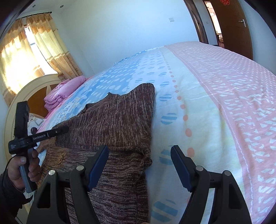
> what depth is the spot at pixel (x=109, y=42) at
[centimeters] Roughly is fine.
175 cm
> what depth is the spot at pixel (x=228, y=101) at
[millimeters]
143 mm
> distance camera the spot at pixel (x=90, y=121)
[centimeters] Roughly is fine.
26 cm
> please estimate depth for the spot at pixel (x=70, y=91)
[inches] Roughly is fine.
40 in
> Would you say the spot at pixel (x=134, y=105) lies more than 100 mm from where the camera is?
yep
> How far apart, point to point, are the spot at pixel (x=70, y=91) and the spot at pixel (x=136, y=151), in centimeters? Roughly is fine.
122 cm
